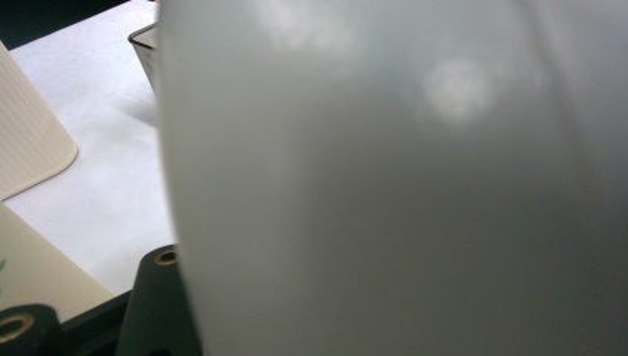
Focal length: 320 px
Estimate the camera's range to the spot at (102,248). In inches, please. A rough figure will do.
9
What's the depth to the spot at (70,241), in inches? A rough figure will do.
9
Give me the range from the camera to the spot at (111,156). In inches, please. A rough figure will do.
11
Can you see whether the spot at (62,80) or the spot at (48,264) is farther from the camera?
spot at (62,80)
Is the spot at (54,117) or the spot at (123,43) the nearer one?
spot at (54,117)
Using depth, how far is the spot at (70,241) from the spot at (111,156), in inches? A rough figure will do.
3
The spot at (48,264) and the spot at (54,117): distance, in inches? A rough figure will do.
7
